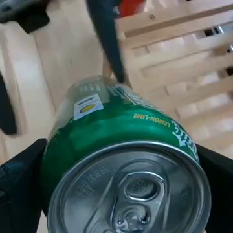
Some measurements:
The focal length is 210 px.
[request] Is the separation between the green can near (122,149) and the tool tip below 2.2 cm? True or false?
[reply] false
